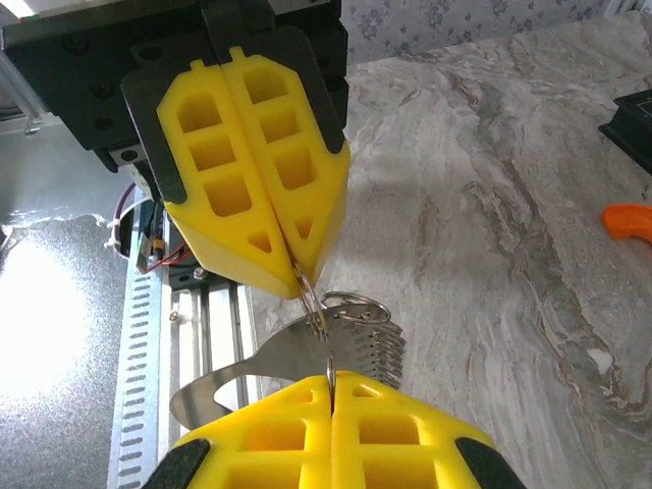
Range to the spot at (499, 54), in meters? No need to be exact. 0.62 m
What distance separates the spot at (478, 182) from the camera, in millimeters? 468 mm
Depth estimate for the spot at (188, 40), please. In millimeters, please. 113 mm
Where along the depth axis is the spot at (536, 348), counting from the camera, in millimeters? 349 mm
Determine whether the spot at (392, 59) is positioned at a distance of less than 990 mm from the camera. yes
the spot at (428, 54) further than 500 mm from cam yes
